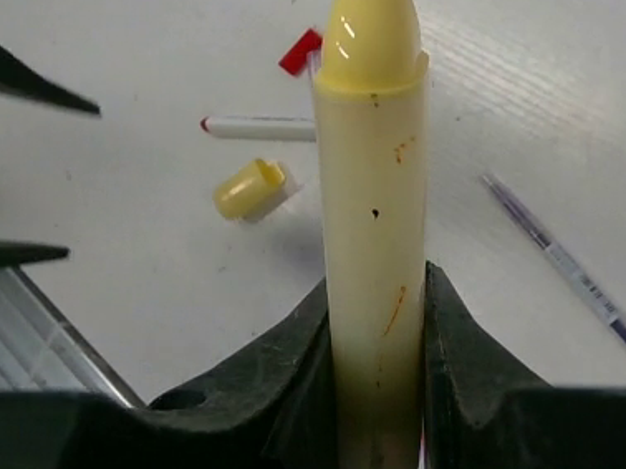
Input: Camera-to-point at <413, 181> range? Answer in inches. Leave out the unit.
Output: 3.3
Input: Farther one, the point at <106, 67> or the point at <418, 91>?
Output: point at <106, 67>
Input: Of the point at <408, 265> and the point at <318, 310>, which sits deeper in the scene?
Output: point at <318, 310>
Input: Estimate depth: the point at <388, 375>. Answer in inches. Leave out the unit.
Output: 3.9
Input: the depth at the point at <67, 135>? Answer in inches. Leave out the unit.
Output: 20.6
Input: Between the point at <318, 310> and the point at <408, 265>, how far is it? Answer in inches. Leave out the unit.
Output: 1.1
